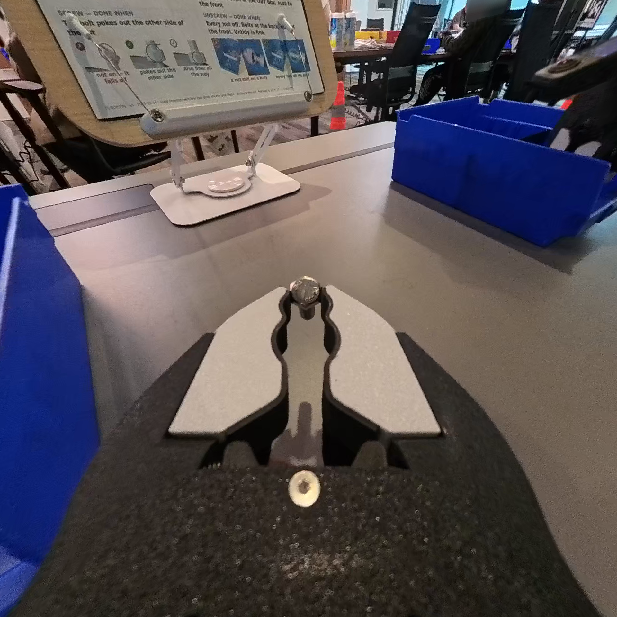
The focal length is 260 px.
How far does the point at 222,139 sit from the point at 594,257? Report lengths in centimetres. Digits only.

243.4

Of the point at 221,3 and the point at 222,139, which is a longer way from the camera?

point at 222,139

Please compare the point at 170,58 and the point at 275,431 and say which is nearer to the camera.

point at 275,431

